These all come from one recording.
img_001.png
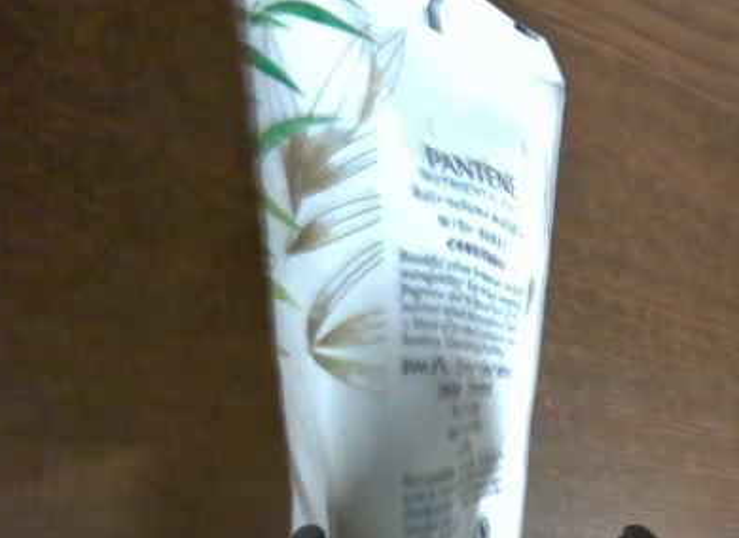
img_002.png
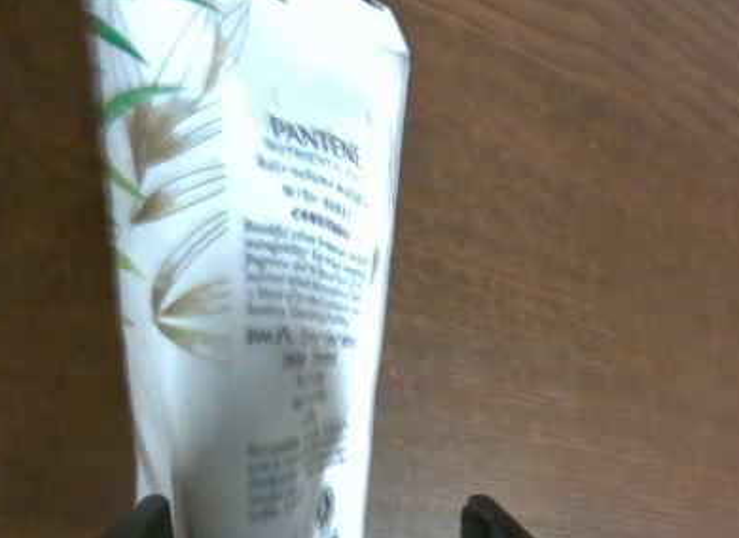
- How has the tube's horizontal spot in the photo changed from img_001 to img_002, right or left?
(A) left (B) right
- (A) left
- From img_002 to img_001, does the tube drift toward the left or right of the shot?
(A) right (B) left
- (A) right
